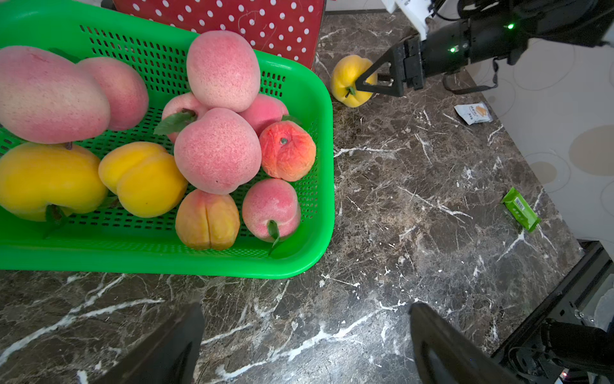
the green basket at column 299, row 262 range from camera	219 millimeters
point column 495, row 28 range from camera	269 millimeters
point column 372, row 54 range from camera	505 millimeters
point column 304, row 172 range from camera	267 millimeters
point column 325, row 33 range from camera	483 millimeters
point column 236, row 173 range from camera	209 millimeters
